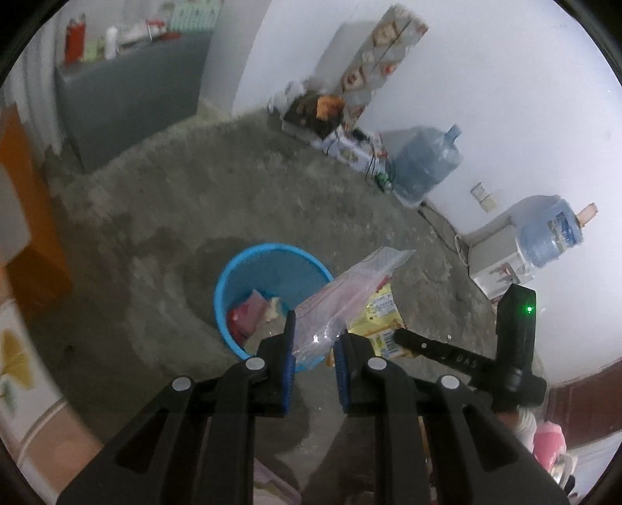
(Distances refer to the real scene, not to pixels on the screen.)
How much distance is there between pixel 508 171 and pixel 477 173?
19.3cm

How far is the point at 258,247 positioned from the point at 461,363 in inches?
15.84

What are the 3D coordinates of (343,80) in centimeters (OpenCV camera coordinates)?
(15.4, -87.0, 91.0)

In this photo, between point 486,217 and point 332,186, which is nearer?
point 332,186

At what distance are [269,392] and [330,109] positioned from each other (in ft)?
3.46

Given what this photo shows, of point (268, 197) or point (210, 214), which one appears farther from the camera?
point (268, 197)

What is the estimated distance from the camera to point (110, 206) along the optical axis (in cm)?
54.2

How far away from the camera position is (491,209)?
1.09 meters

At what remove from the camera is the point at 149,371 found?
43.8 centimetres

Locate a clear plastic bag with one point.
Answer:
[346,295]

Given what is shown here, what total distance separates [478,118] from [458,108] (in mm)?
117

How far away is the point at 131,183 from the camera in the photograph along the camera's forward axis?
603 mm

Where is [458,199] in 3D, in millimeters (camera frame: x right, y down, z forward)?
(865, -362, 1188)

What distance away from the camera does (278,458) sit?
1.526ft

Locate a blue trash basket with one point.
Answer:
(229, 288)

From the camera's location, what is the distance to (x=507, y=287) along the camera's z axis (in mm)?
1063

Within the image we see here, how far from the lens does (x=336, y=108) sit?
881 mm

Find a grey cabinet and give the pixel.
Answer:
(128, 89)

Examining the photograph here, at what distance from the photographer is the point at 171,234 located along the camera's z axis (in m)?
0.61

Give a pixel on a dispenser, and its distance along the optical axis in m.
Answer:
[498,260], 1.023 m

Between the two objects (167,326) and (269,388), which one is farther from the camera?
(167,326)
